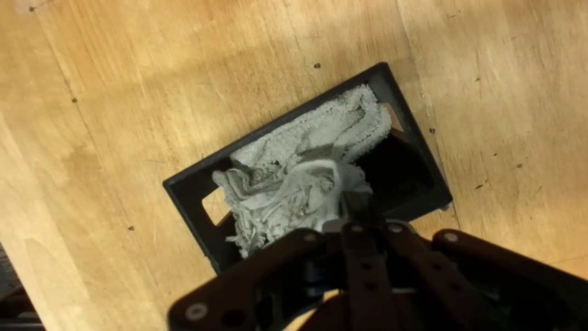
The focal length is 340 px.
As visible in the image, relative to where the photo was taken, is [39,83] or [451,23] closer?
[451,23]

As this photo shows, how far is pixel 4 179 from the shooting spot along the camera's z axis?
35.0cm

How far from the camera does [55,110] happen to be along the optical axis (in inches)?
12.92

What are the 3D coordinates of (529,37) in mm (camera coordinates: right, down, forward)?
(188, -105, 271)

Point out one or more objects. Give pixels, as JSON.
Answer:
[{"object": "cloth", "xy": [294, 198]}]

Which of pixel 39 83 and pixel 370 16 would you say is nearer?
pixel 370 16

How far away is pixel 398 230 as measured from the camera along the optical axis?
0.415 ft

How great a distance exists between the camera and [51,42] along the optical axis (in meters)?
0.315

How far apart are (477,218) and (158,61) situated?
323 mm

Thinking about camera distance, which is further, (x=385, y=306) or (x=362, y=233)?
(x=362, y=233)

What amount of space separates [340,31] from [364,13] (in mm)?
24

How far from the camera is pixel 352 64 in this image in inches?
11.40

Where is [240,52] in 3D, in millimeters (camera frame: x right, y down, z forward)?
(-48, -102, 298)

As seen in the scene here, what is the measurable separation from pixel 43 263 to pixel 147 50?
25.9 cm

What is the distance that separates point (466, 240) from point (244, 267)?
0.253 feet

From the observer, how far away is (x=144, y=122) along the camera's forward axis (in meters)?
0.321

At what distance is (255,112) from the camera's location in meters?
0.308

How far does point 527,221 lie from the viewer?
0.301 meters
